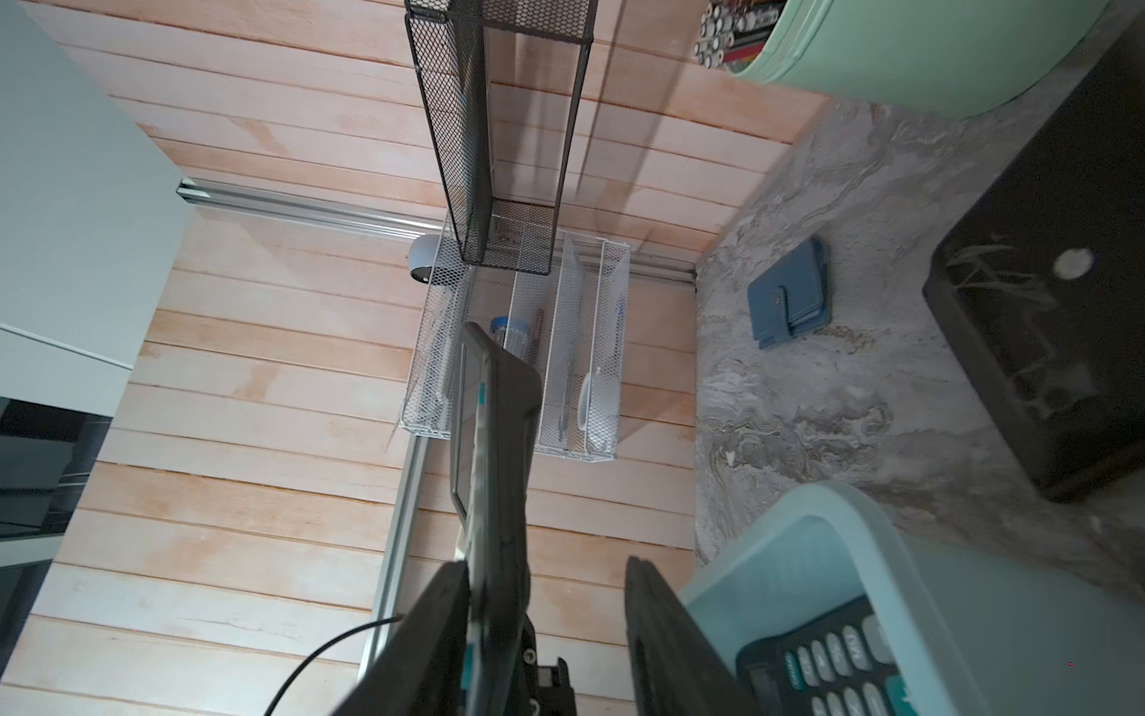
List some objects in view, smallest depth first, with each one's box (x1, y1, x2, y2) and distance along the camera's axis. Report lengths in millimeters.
light blue plastic bin: [680, 482, 1145, 716], 115 mm
dark gray calculator: [736, 597, 918, 716], 194 mm
mint green container: [734, 0, 1107, 117], 227 mm
blue wallet: [747, 236, 831, 349], 406 mm
white wire mesh basket: [399, 221, 630, 462], 623 mm

